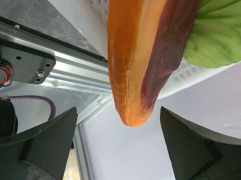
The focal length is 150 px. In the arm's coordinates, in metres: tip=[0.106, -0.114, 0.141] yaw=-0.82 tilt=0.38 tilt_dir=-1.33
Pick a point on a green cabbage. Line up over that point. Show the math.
Green cabbage: at (218, 33)
Where the gripper would land: (117, 110)
Gap right in the picture ≈ 0.089 m
Gap up in the picture ≈ 0.062 m
Picture right, in the arm's axes = (cos(yaw), sin(yaw)) = (cos(-0.82), sin(-0.82)) = (0.682, -0.731)
Picture up, in the arm's axes = (-sin(yaw), cos(yaw)) = (0.731, 0.682)
Move = gap right × picture right + gap up × picture up = 0.089 × (0.682, -0.731) + 0.062 × (0.731, 0.682) = (0.106, -0.023) m
New position = tip + move = (0.106, -0.114) + (0.106, -0.023) = (0.212, -0.137) m
Length of the move = √(0.106² + (-0.023)²) = 0.108 m
Lined up before the move (within 0.02 m)? 0.108 ≥ 0.02, so no
